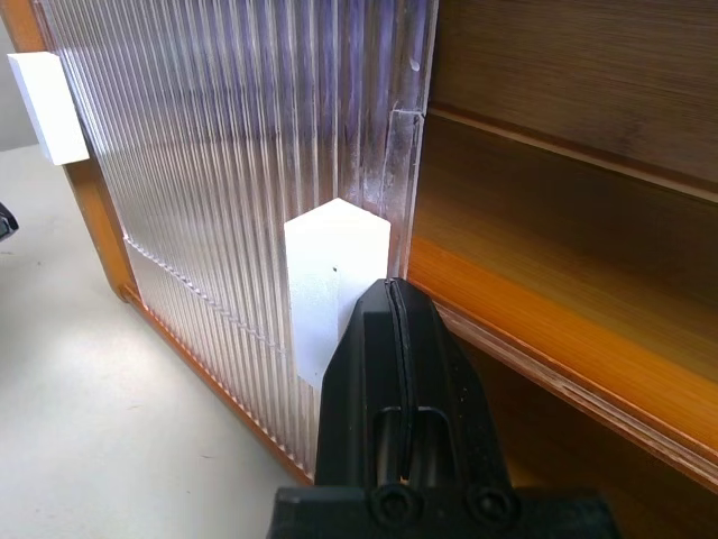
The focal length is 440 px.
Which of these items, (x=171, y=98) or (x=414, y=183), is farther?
(x=171, y=98)

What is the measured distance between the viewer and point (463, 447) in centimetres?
6.4

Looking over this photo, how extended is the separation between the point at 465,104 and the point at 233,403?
22.1 cm

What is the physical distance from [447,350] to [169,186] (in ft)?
0.476

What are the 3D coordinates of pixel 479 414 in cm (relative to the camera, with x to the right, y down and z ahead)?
(2.0, 2.3, 6.8)

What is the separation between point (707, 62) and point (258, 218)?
0.119 meters

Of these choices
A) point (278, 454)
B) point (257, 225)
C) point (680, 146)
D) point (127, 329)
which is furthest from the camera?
point (127, 329)

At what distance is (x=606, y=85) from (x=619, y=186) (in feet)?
0.074

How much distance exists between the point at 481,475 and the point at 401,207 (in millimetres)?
56

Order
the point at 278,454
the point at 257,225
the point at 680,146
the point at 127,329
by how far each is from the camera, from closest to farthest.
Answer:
the point at 680,146, the point at 257,225, the point at 278,454, the point at 127,329

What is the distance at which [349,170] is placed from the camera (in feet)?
0.339

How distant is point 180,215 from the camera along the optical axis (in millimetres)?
185

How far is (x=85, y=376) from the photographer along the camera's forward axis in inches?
11.43

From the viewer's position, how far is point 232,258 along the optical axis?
169 mm

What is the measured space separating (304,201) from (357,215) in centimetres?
2.7

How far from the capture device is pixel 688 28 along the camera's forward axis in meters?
0.081

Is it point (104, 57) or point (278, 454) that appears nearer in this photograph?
point (104, 57)

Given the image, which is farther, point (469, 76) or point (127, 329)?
point (127, 329)

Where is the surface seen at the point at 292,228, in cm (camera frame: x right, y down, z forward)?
(-1.4, -0.9, 10.1)

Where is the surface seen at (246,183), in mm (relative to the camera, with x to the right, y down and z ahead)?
(-34, -27, 143)

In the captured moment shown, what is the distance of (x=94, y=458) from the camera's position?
9.68 inches

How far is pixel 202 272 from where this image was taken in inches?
7.61

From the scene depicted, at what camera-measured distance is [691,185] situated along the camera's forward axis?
9.1cm
